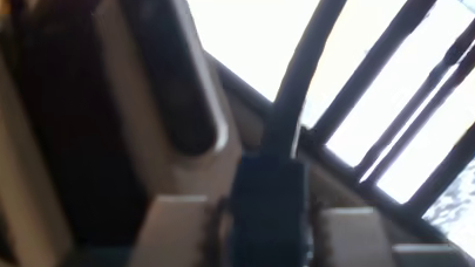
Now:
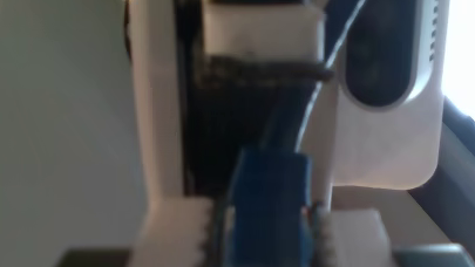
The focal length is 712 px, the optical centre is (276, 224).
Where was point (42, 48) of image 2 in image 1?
out of view
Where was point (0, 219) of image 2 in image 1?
out of view
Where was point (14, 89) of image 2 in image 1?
out of view
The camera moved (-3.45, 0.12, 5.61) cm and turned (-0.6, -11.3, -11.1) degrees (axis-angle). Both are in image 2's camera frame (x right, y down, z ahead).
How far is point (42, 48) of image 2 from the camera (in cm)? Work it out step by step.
Same point in image 1: out of view, so can't triangulate
Depth: about 259.2 cm
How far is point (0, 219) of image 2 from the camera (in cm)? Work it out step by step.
Same point in image 1: out of view, so can't triangulate
Depth: about 243.1 cm
